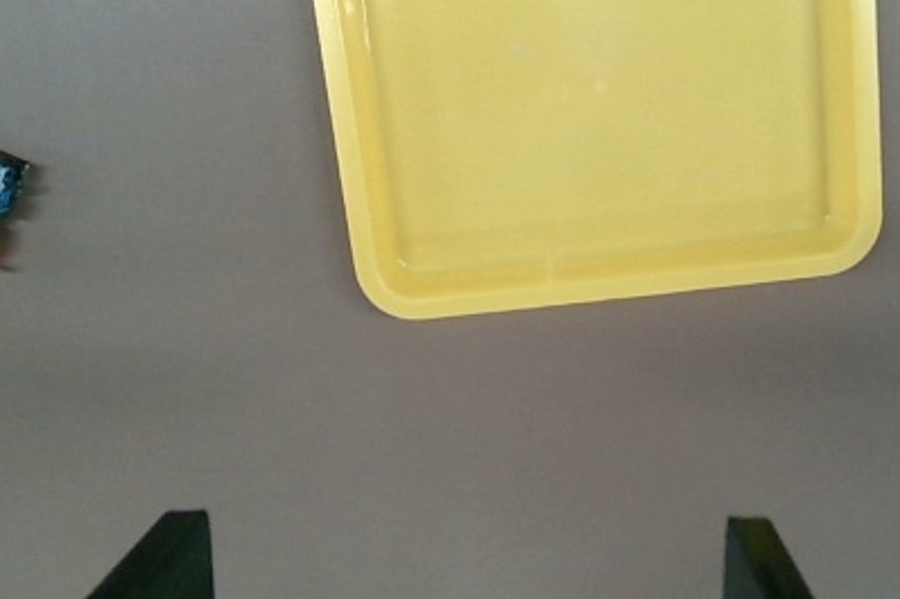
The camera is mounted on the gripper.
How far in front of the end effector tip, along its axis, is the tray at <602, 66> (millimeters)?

405

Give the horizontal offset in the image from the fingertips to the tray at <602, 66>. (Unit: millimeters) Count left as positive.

-57

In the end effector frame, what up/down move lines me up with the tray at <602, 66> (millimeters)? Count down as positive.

-109

